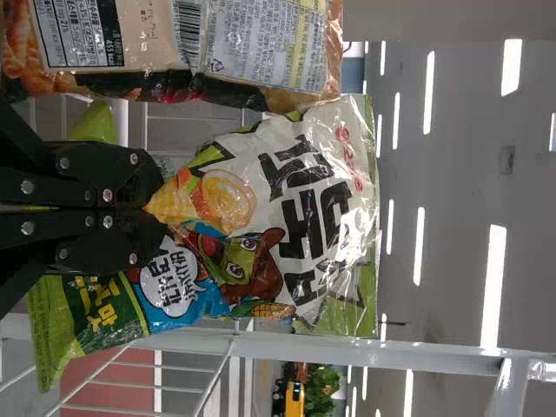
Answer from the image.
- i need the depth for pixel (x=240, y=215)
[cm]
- 17.2 centimetres.
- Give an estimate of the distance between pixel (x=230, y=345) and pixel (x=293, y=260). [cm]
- 11.3 centimetres.
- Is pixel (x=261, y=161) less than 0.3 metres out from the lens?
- Yes.
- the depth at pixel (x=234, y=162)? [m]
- 0.179 metres.
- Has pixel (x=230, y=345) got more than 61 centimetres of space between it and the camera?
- No.
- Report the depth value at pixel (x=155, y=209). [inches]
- 6.1 inches.
